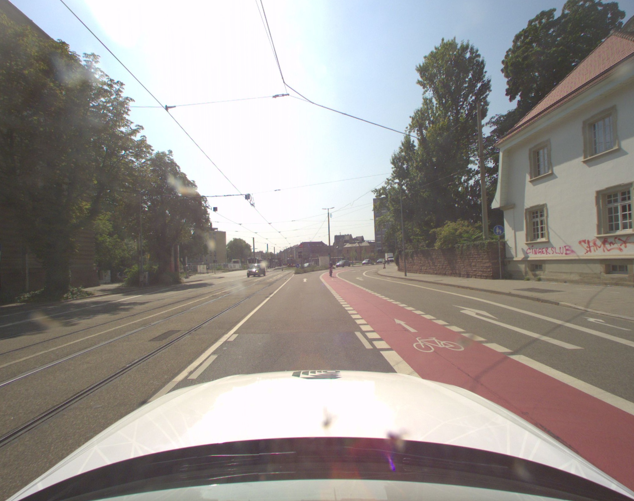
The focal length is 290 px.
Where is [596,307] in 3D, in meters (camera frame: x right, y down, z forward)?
(7.79, 1.59, 8.27)

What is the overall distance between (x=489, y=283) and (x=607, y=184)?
638cm

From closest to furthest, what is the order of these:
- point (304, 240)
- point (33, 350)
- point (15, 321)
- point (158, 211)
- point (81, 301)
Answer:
point (33, 350) < point (15, 321) < point (81, 301) < point (158, 211) < point (304, 240)

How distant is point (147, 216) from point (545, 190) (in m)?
29.3

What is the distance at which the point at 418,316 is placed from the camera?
776 cm

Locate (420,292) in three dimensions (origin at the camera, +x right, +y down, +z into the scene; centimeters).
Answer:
(495, 199, 1417)

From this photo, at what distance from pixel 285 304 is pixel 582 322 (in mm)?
8326

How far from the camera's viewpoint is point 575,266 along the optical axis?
13303mm

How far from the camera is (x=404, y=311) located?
28.2ft

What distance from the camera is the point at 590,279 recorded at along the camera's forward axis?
12.6 meters

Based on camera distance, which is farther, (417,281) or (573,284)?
(417,281)

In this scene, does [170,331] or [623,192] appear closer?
[170,331]

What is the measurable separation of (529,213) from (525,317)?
11.3m

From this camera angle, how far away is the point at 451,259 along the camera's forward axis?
22.9 m

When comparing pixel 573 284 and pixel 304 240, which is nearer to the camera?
pixel 573 284

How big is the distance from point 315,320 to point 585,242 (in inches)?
511

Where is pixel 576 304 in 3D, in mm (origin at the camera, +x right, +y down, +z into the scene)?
(7756, 1596, 8869)

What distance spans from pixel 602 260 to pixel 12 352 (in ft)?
61.4

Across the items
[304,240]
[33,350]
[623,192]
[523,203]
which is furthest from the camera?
[304,240]

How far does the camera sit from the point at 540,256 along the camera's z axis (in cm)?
1532

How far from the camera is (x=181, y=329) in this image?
276 inches

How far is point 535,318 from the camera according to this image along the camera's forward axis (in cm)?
722

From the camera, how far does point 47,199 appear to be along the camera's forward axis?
15.4m
